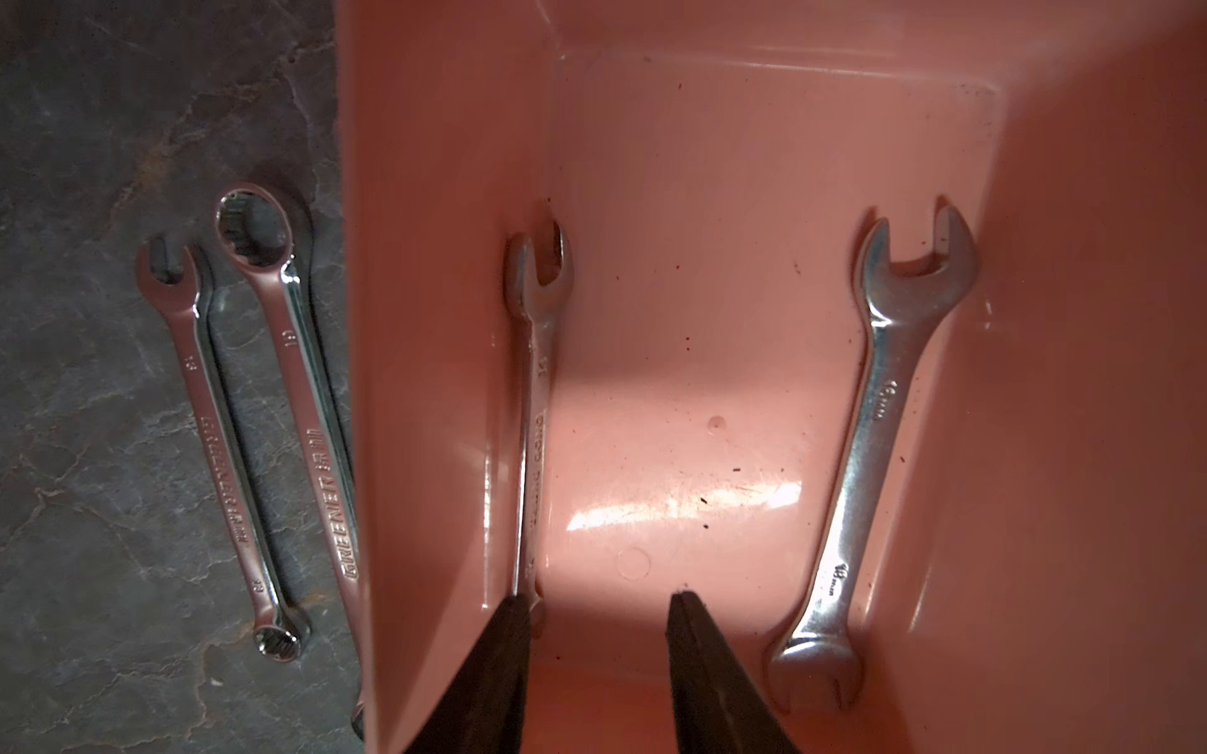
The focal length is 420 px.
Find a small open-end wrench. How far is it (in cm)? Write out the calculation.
Position in the image: (815, 668)
Endpoints: (792, 708), (914, 276)
Size in the image = √((914 − 792)² + (708 − 276)²) = 449 px
True size ≈ 15.4 cm
Distance from the camera = focal length × true size ÷ size in the image = 420 × 15.4 ÷ 449 = 14.4 cm
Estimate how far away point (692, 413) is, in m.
0.147
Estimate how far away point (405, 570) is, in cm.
8.9
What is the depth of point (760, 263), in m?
0.135
